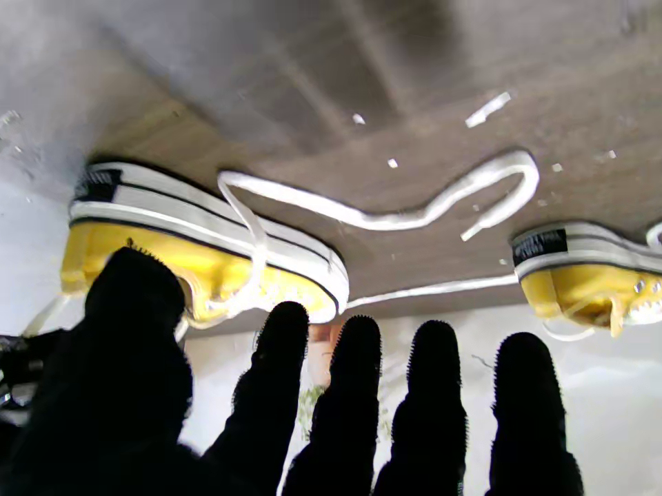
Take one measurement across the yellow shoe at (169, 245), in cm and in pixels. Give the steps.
True size ≈ 19.8 cm
Edge pixels: (70, 221), (348, 291)
Size in the image = √((348 − 70)² + (291 − 221)²) = 287 px
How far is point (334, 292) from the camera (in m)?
0.30
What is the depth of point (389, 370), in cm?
57.9
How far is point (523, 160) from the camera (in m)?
0.19
